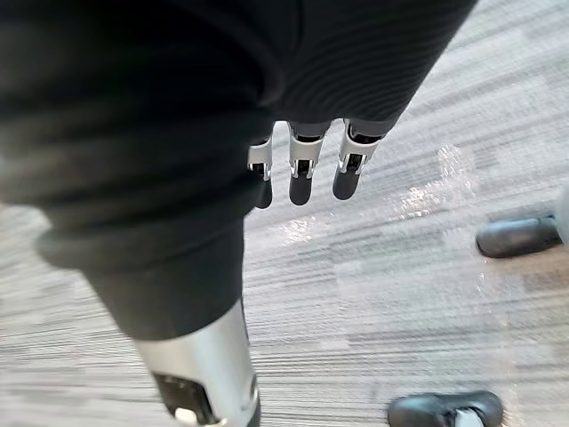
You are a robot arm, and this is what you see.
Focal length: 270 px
From this vantage point, how far off is point <357, 140>, in centimetres?
=> 13.2
How far into the scene is point <266, 409>, counting from the camera, in centimetres?
=> 57.4
how far apart point <296, 330> and point <152, 238>
I need it in centimetres.
=> 56.3
How much deeper does point <16, 266> sit in the image than point <499, 285>, in centimetres?
=> 62.4
What's the depth to point <296, 330>, in centimetres?
=> 56.3
Estimate how far from the lens point <152, 238> is. I need it in centimetres.
=> 4.9
I'd like the distance from the camera to point <262, 135>. I need it in centimetres.
=> 6.5
Between point <266, 409> and point <357, 140>, how far is it, in centimetres?
=> 62.7
